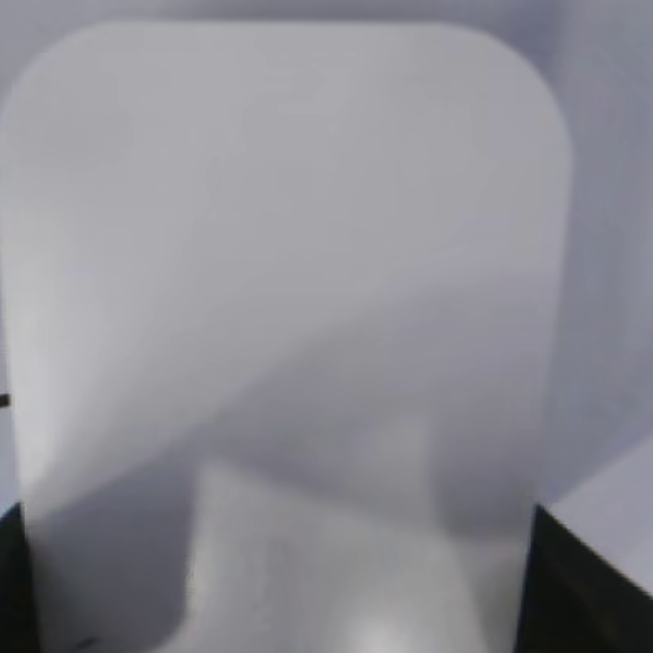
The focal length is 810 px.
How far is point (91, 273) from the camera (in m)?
0.087
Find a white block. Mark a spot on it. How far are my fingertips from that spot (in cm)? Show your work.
Where the fingertips would meet: at (272, 536), depth ≈ 12.1 cm
White block: at (276, 331), depth ≈ 8.8 cm
Ahead = object depth − fingertip depth = 8.8 − 12.1 = -3.3 cm
Right of the fingertips ≈ 0.1 cm
Down from the fingertips ≈ -2.9 cm
Distance = √(ahead² + right² + down²) = √((-3.3)² + 0.1² + (-2.9)²) = 4.4 cm
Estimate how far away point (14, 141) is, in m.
0.083
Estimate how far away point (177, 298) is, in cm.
8.7
